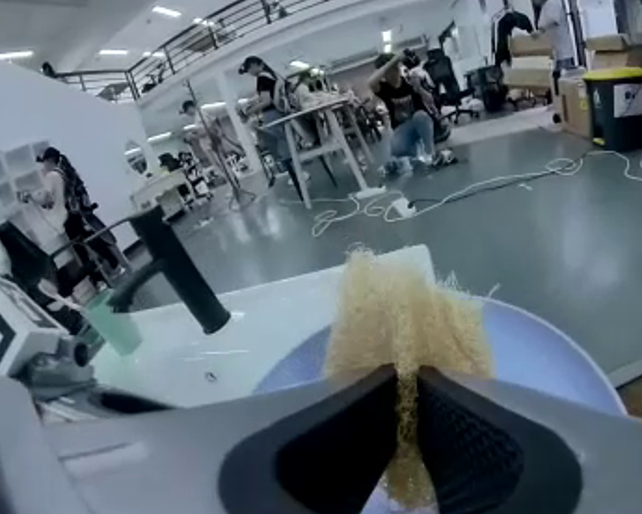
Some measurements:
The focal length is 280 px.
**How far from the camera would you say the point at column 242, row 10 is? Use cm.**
470 centimetres

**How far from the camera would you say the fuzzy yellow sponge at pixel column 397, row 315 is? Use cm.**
10 centimetres

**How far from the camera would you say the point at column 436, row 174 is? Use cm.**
187 centimetres

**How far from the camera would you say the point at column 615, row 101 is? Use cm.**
90 centimetres

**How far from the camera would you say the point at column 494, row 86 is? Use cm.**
326 centimetres

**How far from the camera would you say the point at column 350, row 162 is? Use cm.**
200 centimetres

